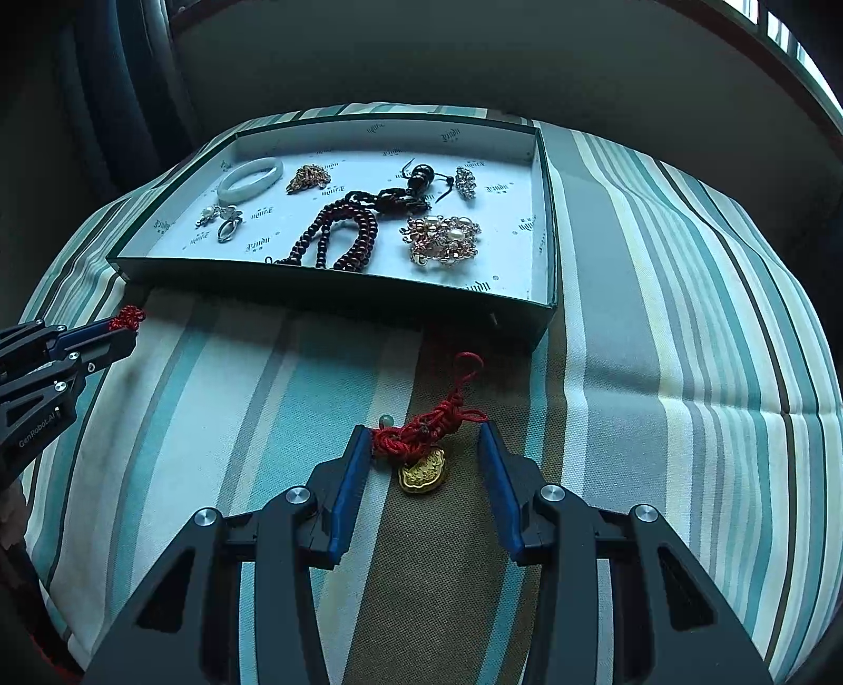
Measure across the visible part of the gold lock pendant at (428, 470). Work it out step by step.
Actual size ≈ 2.0 cm
Edge pixels: (401, 487), (446, 461)
Apparent size = √((446 - 401)² + (487 - 461)²) = 52 px
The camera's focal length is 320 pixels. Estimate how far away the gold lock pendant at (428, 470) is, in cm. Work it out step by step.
Depth = focal length · actual size / apparent size = 320 · 2.0 / 52 = 12.3 cm
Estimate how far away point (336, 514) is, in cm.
7.4
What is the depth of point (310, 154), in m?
0.26
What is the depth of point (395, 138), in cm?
25.1
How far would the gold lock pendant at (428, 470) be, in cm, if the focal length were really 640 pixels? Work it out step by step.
Depth = focal length · actual size / apparent size = 640 · 2.0 / 52 = 24.6 cm
